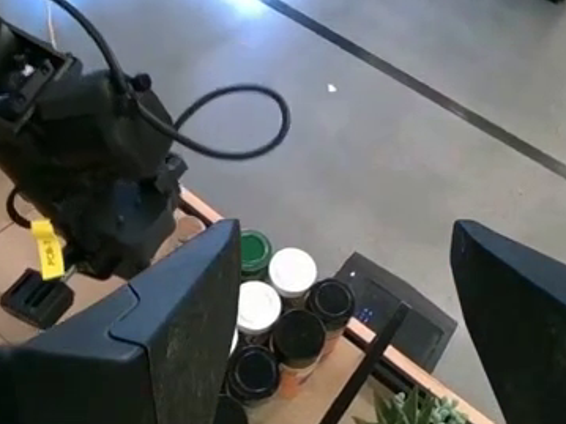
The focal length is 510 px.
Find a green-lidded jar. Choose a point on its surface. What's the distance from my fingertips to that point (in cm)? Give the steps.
Where the fingertips would meet: pixel (350, 240), depth ≈ 10.9 cm
Green-lidded jar: pixel (254, 245), depth ≈ 48.6 cm
Forward = object depth − fingertip depth = 48.6 − 10.9 = 37.7 cm
Right of the fingertips ≈ -5.5 cm
Down from the fingertips ≈ 6.9 cm
Straight-line distance = √(forward² + right² + down²) = √(37.7² + (-5.5)² + 6.9²) = 38.7 cm
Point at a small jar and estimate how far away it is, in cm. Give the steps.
Location: (294, 267)
Edge pixels: (281, 295), (302, 251)
Size in the image = √((302 − 281)² + (295 − 251)²) = 49 px
Real size ≈ 4.6 cm
Depth = focal length × real size / size in the image = 510 × 4.6 / 49 = 47.9 cm
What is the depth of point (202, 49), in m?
2.136
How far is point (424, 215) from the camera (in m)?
1.720
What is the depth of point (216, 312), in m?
0.085
